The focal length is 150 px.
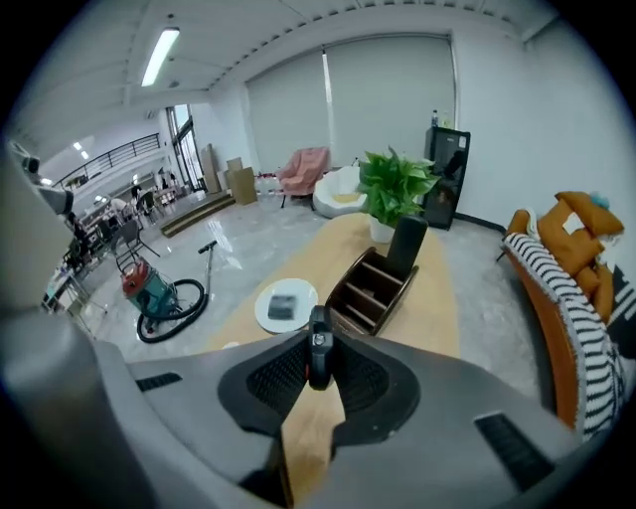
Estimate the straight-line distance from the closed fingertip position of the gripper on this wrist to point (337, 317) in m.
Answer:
0.164

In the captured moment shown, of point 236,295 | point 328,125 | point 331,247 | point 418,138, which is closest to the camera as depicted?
point 331,247

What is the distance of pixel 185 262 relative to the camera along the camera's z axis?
1.366 m

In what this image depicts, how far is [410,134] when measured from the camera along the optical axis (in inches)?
57.52

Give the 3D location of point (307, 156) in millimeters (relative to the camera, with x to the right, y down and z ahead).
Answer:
(-201, -1613, 2192)

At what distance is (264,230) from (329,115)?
1.983 meters

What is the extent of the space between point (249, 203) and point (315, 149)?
1684 mm

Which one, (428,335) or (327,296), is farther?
(327,296)

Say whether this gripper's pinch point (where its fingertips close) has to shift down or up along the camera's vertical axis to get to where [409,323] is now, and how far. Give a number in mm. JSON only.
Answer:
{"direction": "down", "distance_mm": 92}

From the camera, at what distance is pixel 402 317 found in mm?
286

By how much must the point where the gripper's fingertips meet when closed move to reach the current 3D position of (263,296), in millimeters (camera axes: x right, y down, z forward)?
(-134, 52, 252)

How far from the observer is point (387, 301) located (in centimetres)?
25.6

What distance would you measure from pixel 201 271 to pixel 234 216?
4.779 ft

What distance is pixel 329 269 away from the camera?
431 mm

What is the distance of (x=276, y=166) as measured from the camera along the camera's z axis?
2699 millimetres

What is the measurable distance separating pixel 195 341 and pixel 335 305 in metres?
0.996

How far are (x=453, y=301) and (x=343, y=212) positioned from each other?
1477 mm

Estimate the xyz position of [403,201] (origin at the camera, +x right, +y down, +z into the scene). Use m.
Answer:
(0.201, -0.128, 0.319)

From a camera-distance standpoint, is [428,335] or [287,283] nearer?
[428,335]

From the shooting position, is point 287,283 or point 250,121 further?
point 250,121

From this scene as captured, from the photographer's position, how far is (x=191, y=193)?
4.874m

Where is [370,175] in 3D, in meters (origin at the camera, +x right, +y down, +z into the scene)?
(0.133, -0.210, 0.357)

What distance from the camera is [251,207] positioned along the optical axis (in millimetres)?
2630

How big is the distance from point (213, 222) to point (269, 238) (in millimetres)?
1552

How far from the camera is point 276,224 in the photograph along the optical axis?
73.32 inches

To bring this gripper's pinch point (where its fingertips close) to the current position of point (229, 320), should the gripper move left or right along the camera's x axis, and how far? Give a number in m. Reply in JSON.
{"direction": "left", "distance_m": 0.214}

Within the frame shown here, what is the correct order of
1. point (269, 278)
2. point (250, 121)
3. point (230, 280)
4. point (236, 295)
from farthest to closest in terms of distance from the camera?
point (250, 121) → point (230, 280) → point (236, 295) → point (269, 278)
